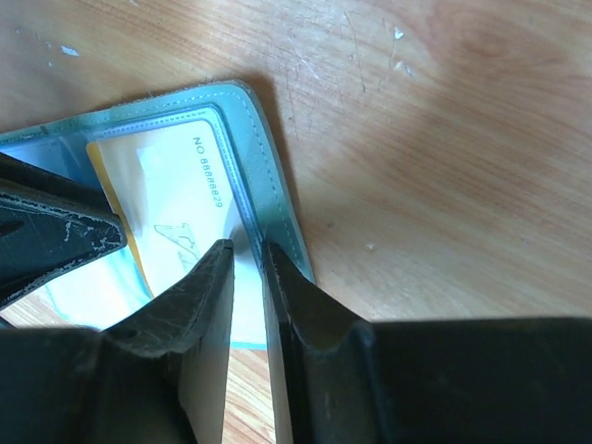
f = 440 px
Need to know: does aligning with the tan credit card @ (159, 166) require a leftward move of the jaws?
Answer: yes
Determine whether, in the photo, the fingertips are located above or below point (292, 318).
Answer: above
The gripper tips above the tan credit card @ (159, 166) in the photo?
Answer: no
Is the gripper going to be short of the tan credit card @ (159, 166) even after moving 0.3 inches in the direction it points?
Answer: yes
